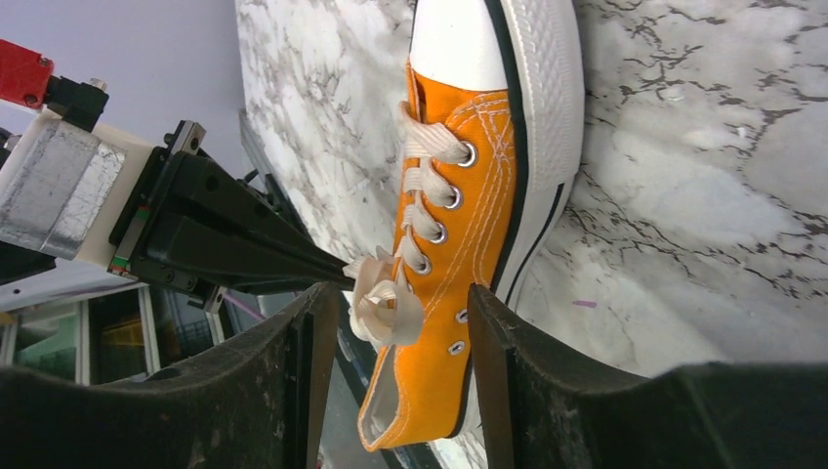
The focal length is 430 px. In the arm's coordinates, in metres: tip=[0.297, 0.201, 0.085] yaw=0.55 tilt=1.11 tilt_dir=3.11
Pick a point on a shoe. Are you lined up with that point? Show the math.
Shoe: pixel (492, 109)
Spot straight below the gripper: (492, 264)
Gap right in the image ≈ 0.007 m
Gap up in the image ≈ 0.060 m
Image right, in the arm's axes = (cos(yaw), sin(yaw)) = (cos(0.55), sin(0.55)) = (0.853, 0.523)
Image up, in the arm's axes = (-sin(yaw), cos(yaw)) = (-0.523, 0.853)
Move = gap right × image right + gap up × image up = 0.007 × (0.853, 0.523) + 0.060 × (-0.523, 0.853) = (-0.025, 0.055) m
New position = tip + move = (0.297, 0.201) + (-0.025, 0.055) = (0.272, 0.256) m
Length of the move = √((-0.025)² + 0.055²) = 0.060 m
Lined up (within 0.02 m)? 0.060 ≥ 0.02, so no
